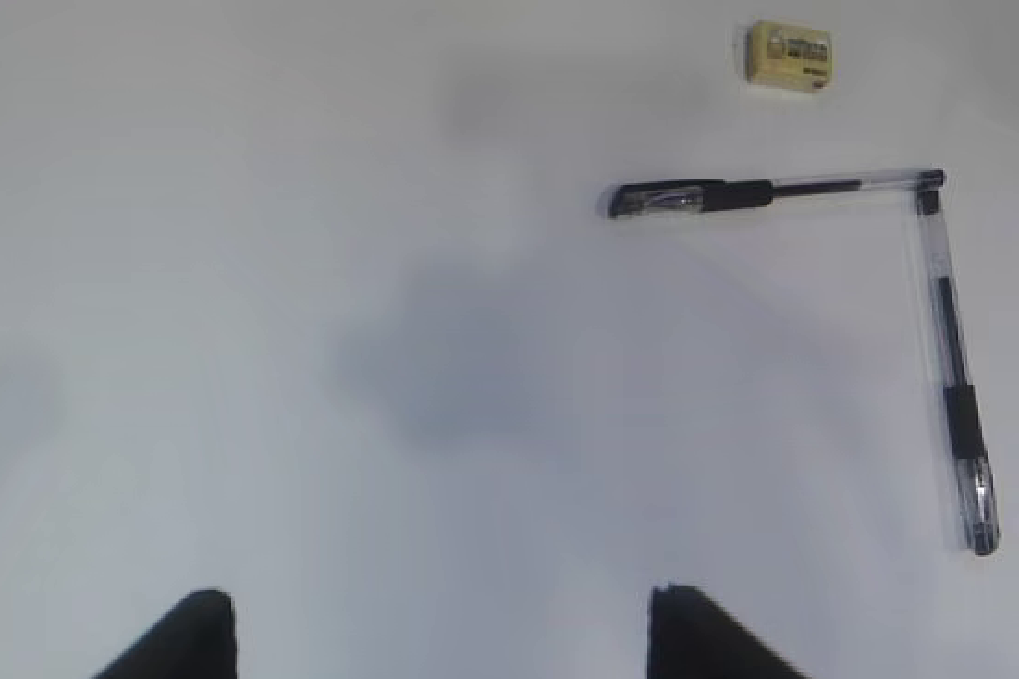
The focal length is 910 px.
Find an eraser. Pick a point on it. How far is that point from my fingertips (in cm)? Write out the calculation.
Where the fingertips would meet: at (444, 653), depth ≈ 12.0 cm
Eraser: at (788, 52), depth ≈ 36.9 cm
Forward = object depth − fingertip depth = 36.9 − 12.0 = 24.9 cm
Right of the fingertips ≈ 14.3 cm
Down from the fingertips ≈ -17.7 cm
Distance = √(forward² + right² + down²) = √(24.9² + 14.3² + (-17.7)²) = 33.7 cm
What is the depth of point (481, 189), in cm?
34.4
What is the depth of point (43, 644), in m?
0.291
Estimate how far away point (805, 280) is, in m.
0.369
